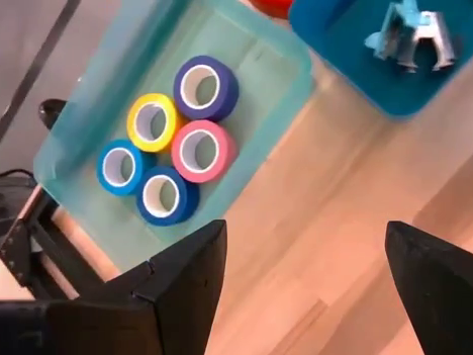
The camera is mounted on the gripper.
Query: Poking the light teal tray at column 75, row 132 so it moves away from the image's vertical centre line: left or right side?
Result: right
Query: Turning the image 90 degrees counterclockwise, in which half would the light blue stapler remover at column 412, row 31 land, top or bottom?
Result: top
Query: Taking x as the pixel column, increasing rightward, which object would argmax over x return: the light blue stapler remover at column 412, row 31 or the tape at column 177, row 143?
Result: the light blue stapler remover
